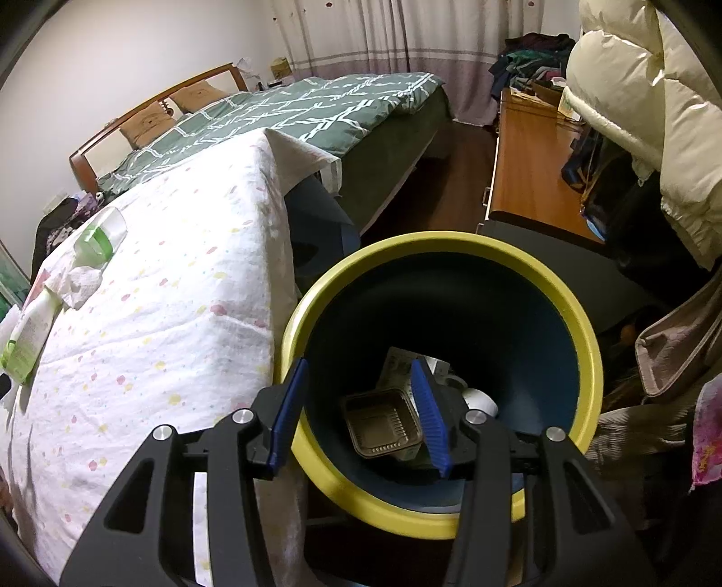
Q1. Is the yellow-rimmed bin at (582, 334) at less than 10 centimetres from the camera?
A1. No.

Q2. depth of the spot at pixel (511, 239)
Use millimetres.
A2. Depth: 459 millimetres.

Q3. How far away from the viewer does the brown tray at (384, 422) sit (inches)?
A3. Depth: 10.5 inches.

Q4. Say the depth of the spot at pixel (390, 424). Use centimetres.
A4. I'd say 26.6 centimetres.

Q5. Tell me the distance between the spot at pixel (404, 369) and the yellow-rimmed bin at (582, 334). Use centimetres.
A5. It's about 19.2 centimetres.

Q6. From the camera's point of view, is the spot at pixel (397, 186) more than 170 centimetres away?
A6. No.

